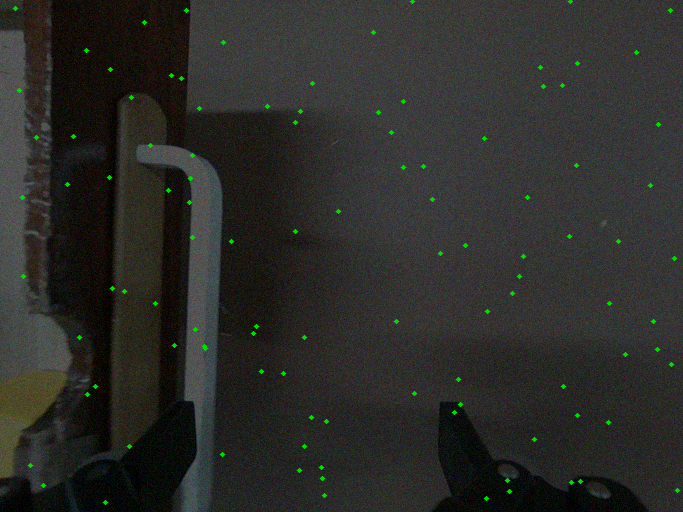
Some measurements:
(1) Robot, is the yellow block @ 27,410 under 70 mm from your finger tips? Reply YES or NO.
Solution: NO.
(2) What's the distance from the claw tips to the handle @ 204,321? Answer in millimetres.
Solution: Approximately 59 mm.
